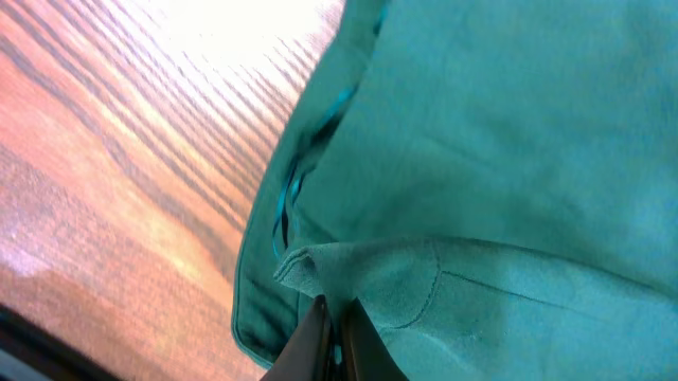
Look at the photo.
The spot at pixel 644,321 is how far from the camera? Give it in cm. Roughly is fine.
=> Around 22 cm
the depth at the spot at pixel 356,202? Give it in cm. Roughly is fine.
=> Around 20 cm
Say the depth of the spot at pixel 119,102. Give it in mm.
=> Around 187 mm
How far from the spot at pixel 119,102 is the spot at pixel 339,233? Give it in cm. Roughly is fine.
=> Around 14 cm
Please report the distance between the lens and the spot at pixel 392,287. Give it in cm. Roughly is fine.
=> Around 20 cm
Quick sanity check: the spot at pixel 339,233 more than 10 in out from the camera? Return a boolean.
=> False
